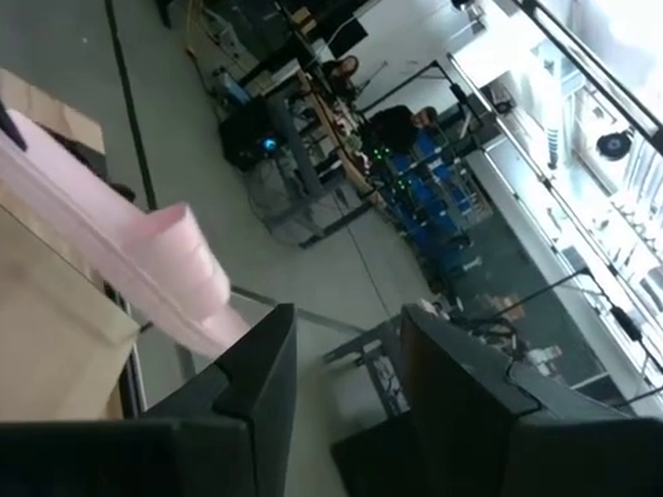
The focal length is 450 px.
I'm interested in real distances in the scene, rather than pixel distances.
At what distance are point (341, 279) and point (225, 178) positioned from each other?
157.0 centimetres

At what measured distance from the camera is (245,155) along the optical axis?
142.65 inches

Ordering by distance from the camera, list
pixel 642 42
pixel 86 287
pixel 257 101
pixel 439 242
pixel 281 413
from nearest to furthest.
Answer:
pixel 281 413
pixel 86 287
pixel 642 42
pixel 257 101
pixel 439 242

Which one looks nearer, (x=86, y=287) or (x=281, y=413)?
(x=281, y=413)

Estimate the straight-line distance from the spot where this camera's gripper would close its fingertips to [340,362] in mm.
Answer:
3396

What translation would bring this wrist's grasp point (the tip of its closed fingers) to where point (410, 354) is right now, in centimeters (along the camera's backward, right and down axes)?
(1.3, 1.0, 0.5)

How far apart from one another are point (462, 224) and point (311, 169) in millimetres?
2309

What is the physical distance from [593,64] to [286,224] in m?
2.32

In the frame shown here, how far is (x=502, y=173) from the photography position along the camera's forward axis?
5196 mm

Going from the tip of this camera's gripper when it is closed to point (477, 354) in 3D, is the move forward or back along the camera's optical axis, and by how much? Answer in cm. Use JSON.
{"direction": "back", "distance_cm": 2.9}

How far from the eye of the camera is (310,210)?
374.2 cm

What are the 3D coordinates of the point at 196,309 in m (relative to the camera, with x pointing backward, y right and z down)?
(-0.325, -0.098, 0.045)

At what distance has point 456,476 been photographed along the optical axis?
3.04 inches

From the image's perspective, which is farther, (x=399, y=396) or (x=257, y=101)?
(x=257, y=101)

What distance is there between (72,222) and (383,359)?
10.359ft

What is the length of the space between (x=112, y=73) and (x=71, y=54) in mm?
301

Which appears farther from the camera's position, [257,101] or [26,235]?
[257,101]

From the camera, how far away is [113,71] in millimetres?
2878

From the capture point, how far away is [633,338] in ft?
10.37

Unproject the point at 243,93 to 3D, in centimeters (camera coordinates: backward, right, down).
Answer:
(-424.9, -83.7, -147.8)

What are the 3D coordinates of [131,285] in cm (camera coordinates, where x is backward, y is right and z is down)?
(-30.7, -13.8, 2.5)

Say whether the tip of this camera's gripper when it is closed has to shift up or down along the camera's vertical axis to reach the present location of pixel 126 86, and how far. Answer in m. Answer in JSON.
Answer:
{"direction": "up", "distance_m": 1.086}

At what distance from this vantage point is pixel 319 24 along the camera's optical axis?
4.23 metres

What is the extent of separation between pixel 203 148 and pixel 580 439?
11.732 ft

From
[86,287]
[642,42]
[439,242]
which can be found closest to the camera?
[86,287]

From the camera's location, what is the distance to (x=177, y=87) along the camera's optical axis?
356.5 centimetres

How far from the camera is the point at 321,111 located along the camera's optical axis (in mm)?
3641
